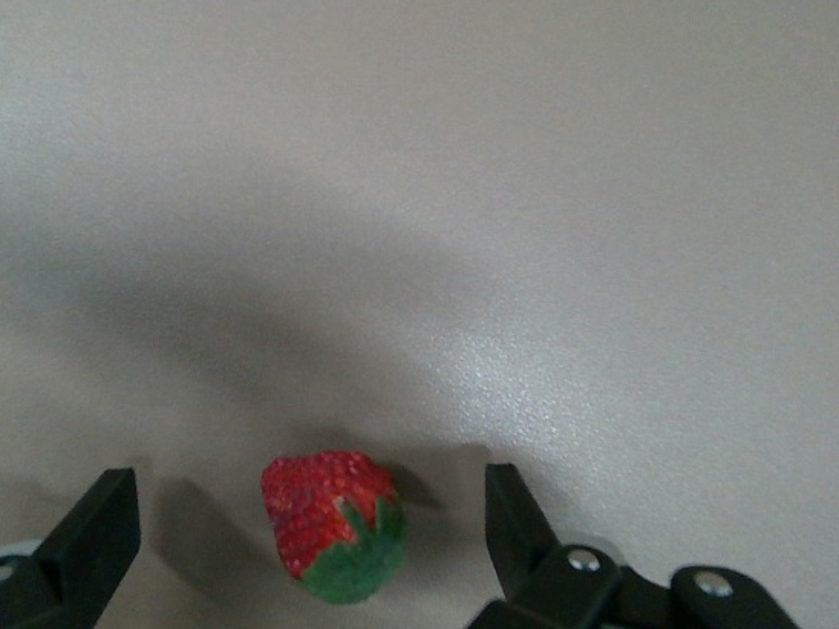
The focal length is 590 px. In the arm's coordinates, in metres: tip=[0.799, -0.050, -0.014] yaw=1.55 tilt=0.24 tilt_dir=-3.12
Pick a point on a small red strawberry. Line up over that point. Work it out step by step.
Small red strawberry: pixel (334, 502)
Where the gripper would land: (313, 479)
Error right in the image ~ 0.007 m
Error up in the image ~ 0.003 m
Image right, in the arm's axes = (cos(yaw), sin(yaw)) = (cos(1.55), sin(1.55)) = (0.021, 1.000)
Image up, in the arm's axes = (-sin(yaw), cos(yaw)) = (-1.000, 0.021)
Move = error right * image right + error up * image up = 0.007 * (0.021, 1.000) + 0.003 * (-1.000, 0.021) = (-0.003, 0.007) m
Target = tip + move = (0.799, -0.050) + (-0.003, 0.007) = (0.796, -0.043) m
Length of the move = sqrt((-0.003)**2 + 0.007**2) = 0.008 m
Lined up before moving (within 0.02 m)? 0.008 < 0.02, so yes
